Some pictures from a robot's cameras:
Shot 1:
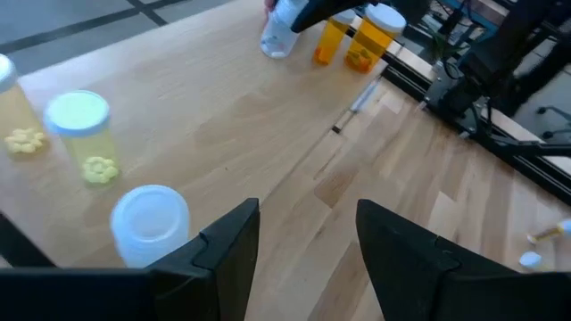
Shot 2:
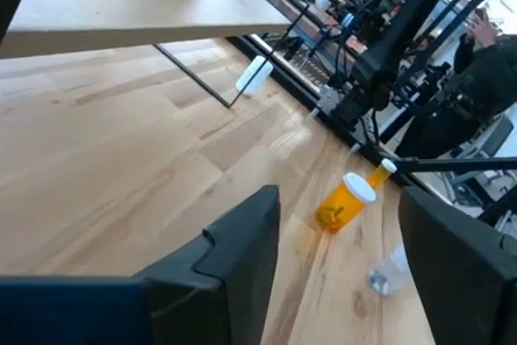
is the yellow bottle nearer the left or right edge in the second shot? Right.
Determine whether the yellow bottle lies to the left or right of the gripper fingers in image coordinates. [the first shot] Right.
